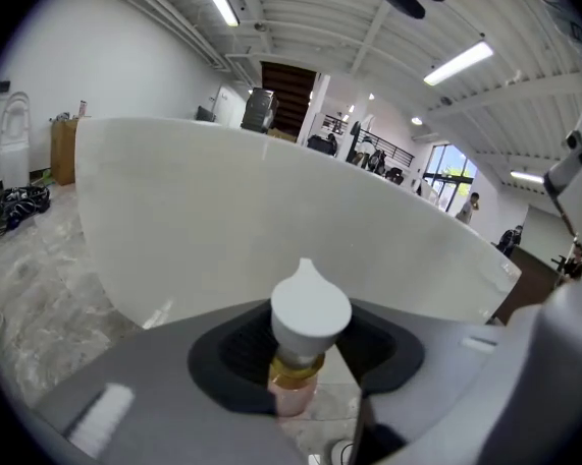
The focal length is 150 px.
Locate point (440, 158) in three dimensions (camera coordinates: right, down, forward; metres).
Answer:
(7.406, -3.706, 5.187)

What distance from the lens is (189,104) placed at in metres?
2.496

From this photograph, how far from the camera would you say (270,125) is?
301.1 centimetres

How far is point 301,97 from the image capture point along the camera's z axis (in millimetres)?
2991

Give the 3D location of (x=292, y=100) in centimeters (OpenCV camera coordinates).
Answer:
(-3.0, -331.1, 312.4)

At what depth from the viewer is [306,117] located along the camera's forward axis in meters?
2.652

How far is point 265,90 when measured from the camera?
241.1 centimetres

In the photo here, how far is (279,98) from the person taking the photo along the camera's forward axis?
3.134 m

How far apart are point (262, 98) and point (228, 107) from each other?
89.22 inches

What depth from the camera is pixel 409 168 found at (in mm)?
6837

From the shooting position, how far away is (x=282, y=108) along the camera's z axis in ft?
11.271

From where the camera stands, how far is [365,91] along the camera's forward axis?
210.2 cm

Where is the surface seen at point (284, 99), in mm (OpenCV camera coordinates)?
(-212, -3367, 3147)

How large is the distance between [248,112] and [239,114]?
278.9 cm
